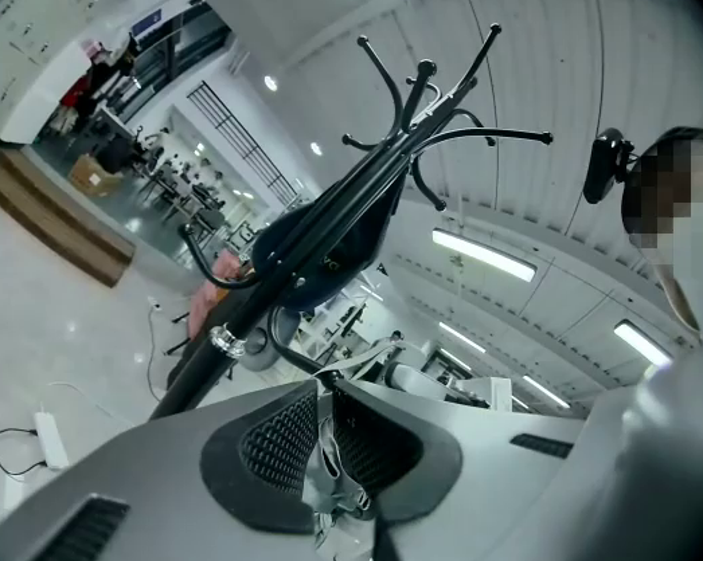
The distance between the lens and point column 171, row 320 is 145 centimetres.
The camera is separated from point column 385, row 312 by 426 centimetres.
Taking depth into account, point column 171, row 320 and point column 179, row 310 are 22 centimetres apart.
